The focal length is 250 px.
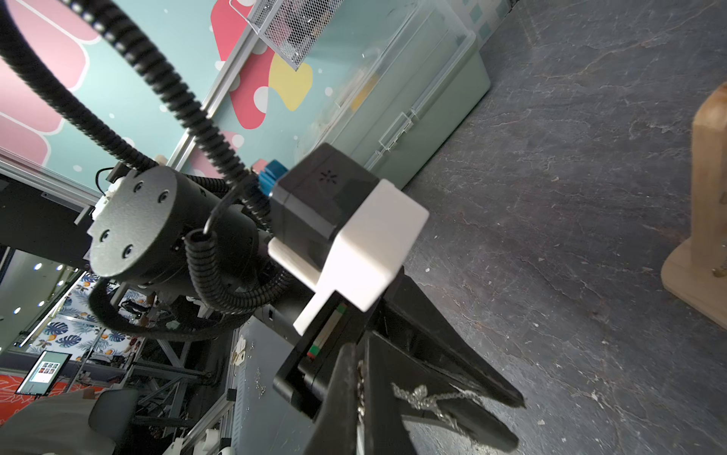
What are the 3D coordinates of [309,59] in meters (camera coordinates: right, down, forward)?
(-0.114, -0.356, 0.607)

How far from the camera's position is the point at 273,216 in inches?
4.33

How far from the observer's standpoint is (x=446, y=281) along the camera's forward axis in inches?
16.10

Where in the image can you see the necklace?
[420, 393]

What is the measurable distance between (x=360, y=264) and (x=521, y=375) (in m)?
0.304

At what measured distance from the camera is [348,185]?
0.343 ft

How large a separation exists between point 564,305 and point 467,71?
0.414 metres

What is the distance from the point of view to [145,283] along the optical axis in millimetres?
130

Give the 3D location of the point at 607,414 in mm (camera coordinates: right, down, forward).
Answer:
(226, 164, 230)

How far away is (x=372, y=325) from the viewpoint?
0.131 meters

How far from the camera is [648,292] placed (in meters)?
0.245

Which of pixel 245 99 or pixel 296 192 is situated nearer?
pixel 296 192

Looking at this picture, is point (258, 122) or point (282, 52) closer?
point (282, 52)

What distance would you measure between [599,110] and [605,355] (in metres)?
0.301

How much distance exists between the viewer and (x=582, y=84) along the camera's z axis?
39.0 cm

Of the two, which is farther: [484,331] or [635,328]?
[484,331]

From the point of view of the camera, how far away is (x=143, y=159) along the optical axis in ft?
0.472

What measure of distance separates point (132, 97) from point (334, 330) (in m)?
0.713
